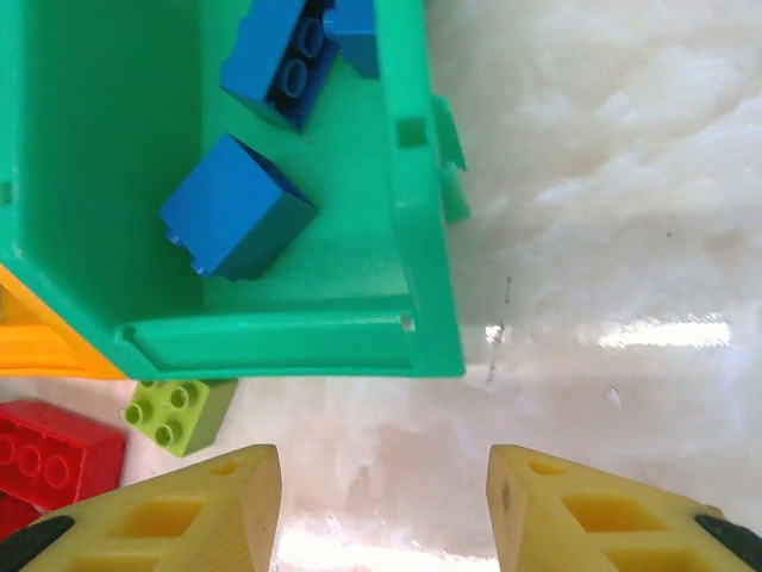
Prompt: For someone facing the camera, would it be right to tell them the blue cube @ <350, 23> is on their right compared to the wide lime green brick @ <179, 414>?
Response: no

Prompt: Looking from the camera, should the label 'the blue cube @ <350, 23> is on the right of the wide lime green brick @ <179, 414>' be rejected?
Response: no

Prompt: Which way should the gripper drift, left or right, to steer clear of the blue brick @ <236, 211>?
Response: right

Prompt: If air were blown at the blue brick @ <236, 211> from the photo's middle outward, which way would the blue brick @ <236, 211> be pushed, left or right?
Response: left

